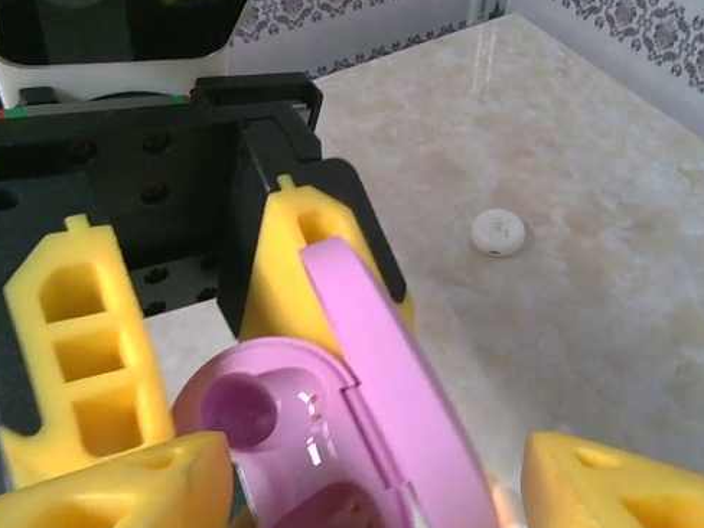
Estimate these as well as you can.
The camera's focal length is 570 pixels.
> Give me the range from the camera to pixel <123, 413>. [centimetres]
10.1
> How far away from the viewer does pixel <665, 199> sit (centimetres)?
54.9
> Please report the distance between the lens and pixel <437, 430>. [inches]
3.2
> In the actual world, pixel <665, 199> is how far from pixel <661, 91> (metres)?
0.173
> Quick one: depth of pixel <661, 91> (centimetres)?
64.1
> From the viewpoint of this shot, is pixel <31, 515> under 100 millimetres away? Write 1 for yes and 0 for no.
1
